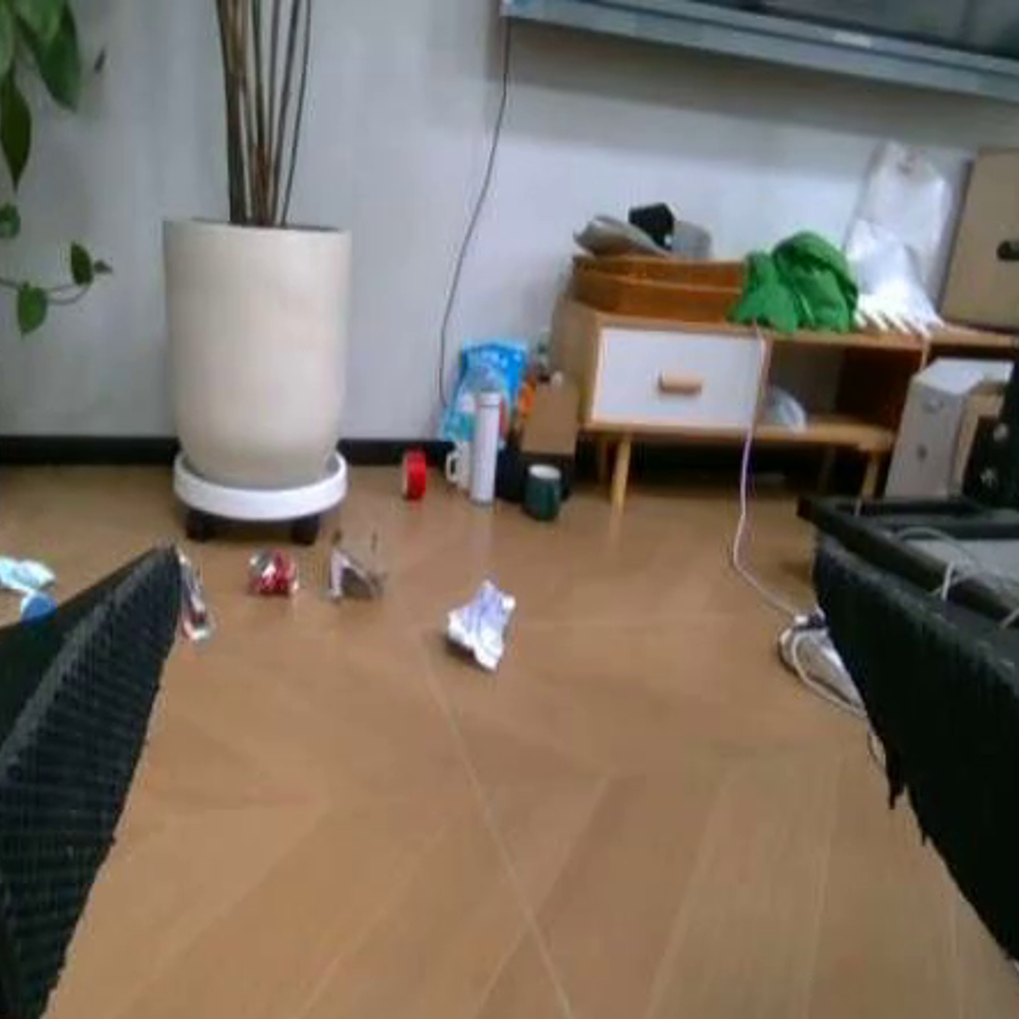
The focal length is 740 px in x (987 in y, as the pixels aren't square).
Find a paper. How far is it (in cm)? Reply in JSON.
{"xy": [479, 624], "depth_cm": 130.3}
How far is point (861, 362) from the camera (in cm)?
229.7
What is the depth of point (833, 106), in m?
2.229
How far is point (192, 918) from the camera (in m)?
0.792
